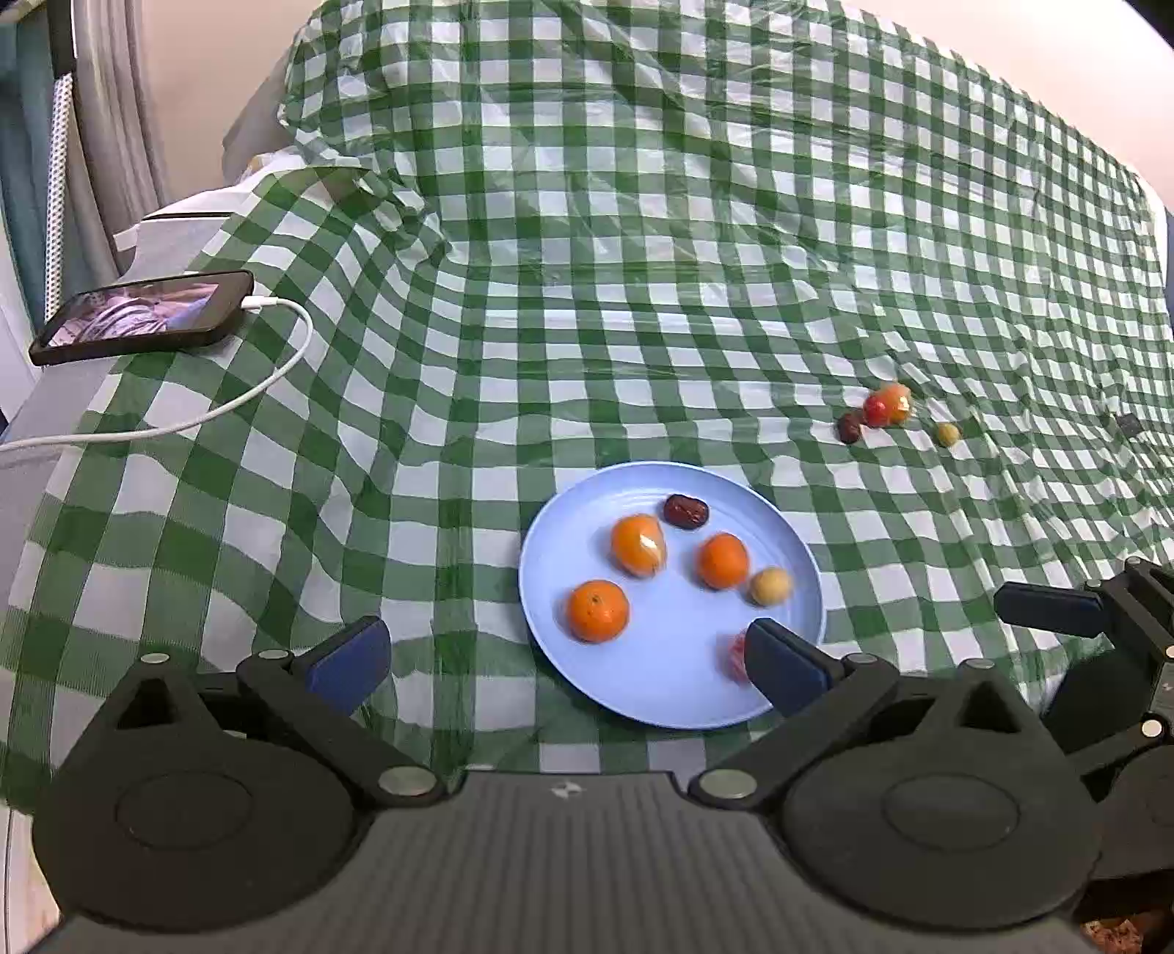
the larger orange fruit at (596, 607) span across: 3.7 cm
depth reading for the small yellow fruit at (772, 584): 33.9 cm
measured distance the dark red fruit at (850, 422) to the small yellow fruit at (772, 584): 22.5 cm
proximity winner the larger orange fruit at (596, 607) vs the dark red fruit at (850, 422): the larger orange fruit
